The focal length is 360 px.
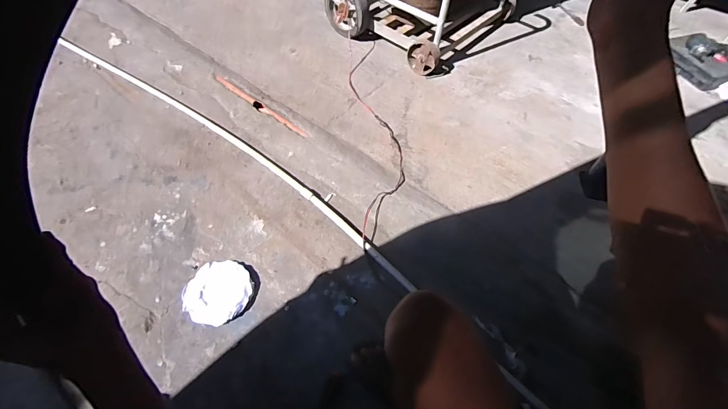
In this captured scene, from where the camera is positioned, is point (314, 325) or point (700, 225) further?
point (314, 325)

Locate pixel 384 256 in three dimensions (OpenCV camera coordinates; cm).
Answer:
(5.7, 14.7, 102.1)

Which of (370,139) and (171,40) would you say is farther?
(171,40)

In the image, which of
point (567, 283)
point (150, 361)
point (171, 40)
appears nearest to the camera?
point (150, 361)

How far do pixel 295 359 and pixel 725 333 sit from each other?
30.11 inches

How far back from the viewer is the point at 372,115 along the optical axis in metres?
1.37

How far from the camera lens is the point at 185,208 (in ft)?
3.47

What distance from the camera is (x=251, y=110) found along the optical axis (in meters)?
1.31

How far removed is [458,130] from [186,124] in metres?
0.97

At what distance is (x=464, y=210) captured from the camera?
1.13 metres

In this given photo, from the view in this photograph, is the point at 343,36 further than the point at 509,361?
Yes

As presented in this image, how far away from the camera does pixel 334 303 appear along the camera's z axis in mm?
926

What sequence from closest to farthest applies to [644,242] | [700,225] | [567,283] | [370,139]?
[700,225], [644,242], [567,283], [370,139]

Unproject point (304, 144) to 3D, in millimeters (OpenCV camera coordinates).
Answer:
(-204, -206, 1229)

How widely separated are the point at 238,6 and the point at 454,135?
1206 mm

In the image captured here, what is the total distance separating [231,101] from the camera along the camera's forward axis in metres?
1.34

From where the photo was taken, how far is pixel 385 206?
110.4cm

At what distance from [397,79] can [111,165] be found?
1.08 m

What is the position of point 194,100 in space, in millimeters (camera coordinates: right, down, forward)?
(-627, -383, 1330)

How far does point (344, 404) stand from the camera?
0.76m

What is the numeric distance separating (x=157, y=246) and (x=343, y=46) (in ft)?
3.69

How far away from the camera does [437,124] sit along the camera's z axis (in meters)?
1.34

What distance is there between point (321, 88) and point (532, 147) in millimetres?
833
